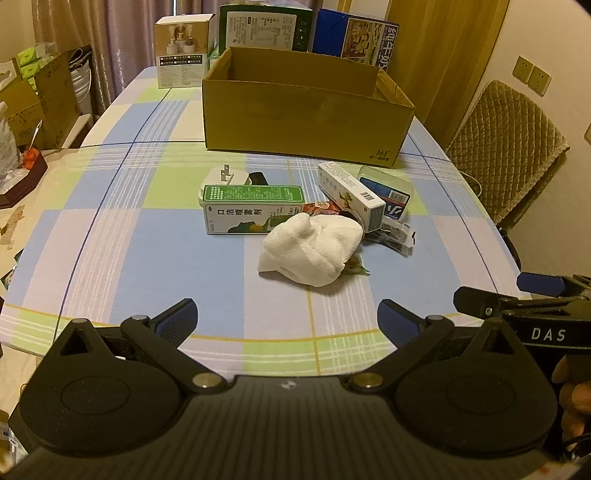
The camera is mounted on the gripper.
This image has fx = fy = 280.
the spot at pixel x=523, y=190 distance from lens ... 0.657 metres
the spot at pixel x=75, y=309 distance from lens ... 0.245 metres
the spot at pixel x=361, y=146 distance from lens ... 0.450 metres
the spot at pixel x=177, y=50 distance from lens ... 0.501 metres
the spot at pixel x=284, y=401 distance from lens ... 0.053 metres
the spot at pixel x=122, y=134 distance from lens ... 0.455 metres
